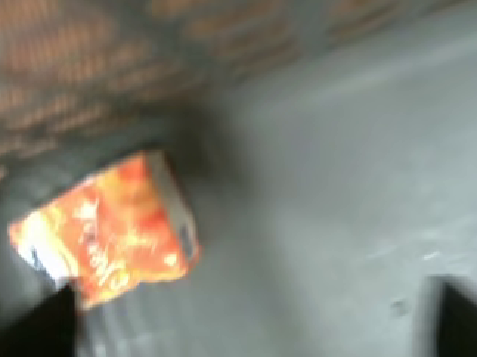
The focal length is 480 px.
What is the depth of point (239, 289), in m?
0.222
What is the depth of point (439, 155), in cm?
20.4
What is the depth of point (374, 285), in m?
0.213
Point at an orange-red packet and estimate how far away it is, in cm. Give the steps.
Position in the image: (107, 238)
Edge pixels: (41, 271), (184, 203)
Span in pixels = sqrt((184 - 41)**2 + (271 - 203)**2) = 158 px
True span ~ 6.6 cm
Depth = focal length * true span / span in pixels = 480 * 6.6 / 158 = 20.1 cm
